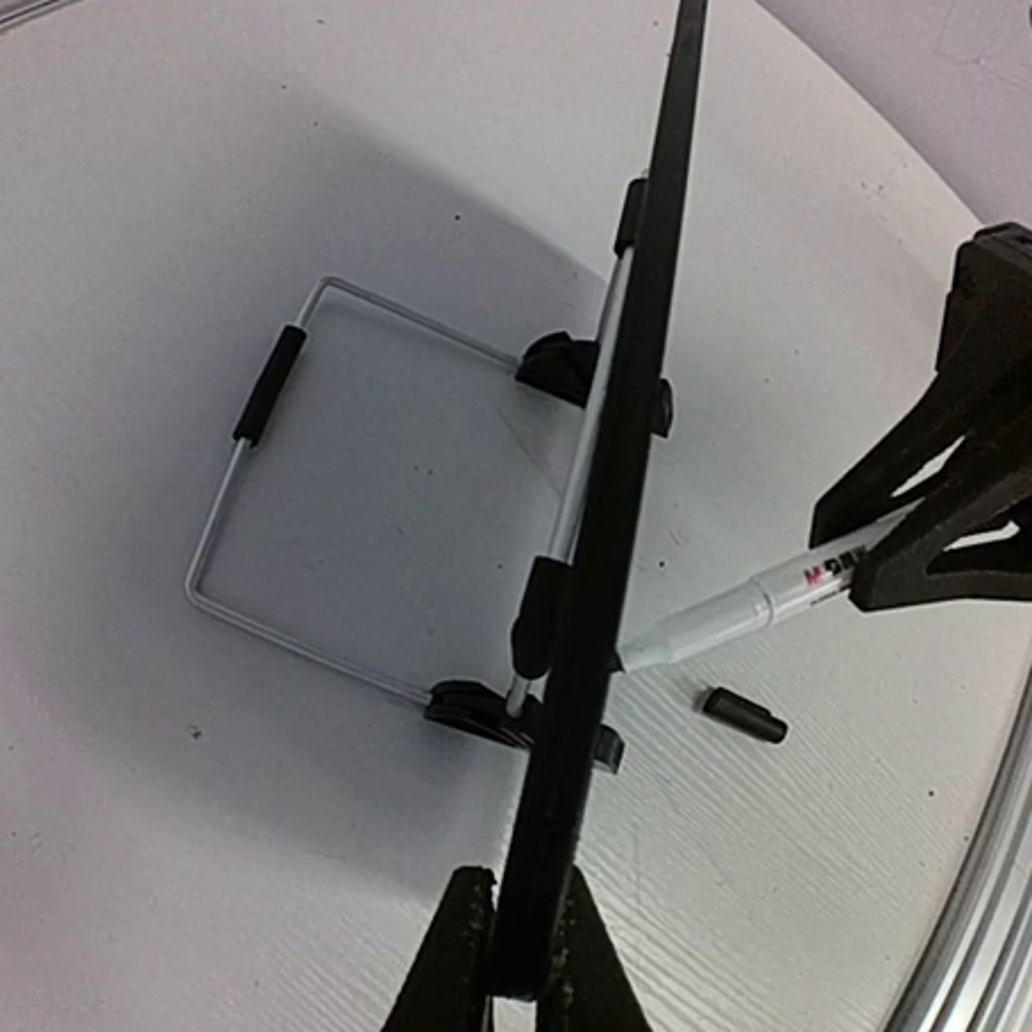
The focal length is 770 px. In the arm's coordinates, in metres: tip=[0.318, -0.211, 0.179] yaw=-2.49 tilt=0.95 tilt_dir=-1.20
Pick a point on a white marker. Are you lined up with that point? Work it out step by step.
White marker: pixel (785, 590)
Spot straight below the gripper: (336, 857)
Gap right in the image: about 0.054 m
Gap up in the image: about 0.052 m
Image right, in the arm's axes = (cos(yaw), sin(yaw)) = (cos(-2.49), sin(-2.49)) = (-0.795, -0.606)
Image up, in the arm's axes = (-sin(yaw), cos(yaw)) = (0.606, -0.795)
Move = gap right * image right + gap up * image up = 0.054 * (-0.795, -0.606) + 0.052 * (0.606, -0.795) = (-0.011, -0.074) m
Goal = tip + move = (0.318, -0.211) + (-0.011, -0.074) = (0.307, -0.285) m
Distance to move = sqrt((-0.011)^2 + (-0.074)^2) = 0.075 m
Lined up (within 0.02 m)? 0.075 >= 0.02, so no
